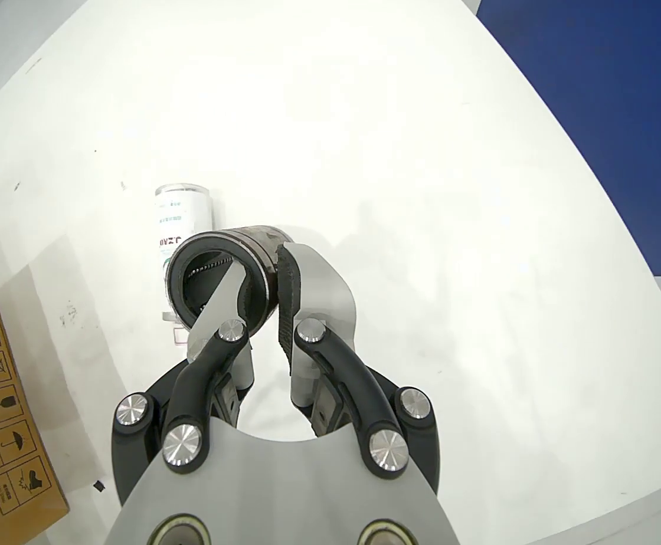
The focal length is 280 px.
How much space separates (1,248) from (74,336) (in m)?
0.150

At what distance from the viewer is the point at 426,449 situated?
6.9 centimetres

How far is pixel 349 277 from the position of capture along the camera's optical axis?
195 mm

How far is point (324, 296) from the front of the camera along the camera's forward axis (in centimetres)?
9.2

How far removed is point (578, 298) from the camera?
0.174 m

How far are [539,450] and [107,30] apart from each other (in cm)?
50.0

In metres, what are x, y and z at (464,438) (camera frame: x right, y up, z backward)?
(0.081, -0.103, -0.184)

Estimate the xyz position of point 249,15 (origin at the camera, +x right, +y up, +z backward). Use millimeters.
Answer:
(-67, 214, -207)

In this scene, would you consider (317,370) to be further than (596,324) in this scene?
No

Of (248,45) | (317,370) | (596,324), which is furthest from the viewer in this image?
(248,45)

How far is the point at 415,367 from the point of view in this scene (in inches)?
7.43

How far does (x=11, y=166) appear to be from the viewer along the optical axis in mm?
254

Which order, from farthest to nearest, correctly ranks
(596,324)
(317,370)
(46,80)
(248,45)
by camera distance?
(46,80) > (248,45) > (596,324) > (317,370)

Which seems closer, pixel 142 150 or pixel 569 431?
pixel 569 431

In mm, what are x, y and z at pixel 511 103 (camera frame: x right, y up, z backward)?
(115, 107, -178)

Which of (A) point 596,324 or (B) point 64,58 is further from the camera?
(B) point 64,58

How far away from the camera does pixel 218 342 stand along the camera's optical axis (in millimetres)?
83

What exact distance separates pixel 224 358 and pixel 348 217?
0.449ft

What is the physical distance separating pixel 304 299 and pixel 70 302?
0.912ft

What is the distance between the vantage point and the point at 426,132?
0.612ft

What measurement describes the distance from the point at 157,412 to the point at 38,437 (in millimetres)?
326

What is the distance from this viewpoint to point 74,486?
0.773 feet

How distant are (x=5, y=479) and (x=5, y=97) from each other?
41.4 centimetres
